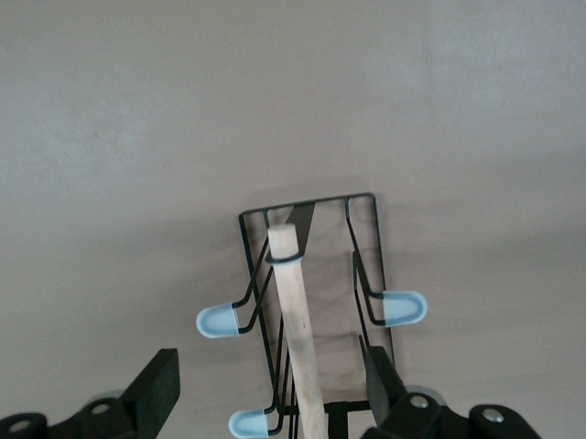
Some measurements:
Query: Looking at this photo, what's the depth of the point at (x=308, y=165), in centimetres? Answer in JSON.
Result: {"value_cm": 33.1}
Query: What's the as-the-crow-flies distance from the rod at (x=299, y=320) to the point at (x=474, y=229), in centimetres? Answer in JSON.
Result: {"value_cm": 22.8}
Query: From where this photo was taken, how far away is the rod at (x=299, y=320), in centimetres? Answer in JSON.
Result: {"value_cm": 17.9}
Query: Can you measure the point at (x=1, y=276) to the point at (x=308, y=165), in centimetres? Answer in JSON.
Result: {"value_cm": 35.9}
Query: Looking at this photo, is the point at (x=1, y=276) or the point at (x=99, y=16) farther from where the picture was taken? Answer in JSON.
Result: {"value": "point at (x=1, y=276)"}
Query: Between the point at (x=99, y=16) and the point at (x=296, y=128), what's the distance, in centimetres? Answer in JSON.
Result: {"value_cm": 20.4}
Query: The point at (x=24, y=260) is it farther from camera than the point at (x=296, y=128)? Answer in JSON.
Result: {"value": true}
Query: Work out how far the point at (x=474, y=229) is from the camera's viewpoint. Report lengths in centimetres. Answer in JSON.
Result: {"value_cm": 33.0}
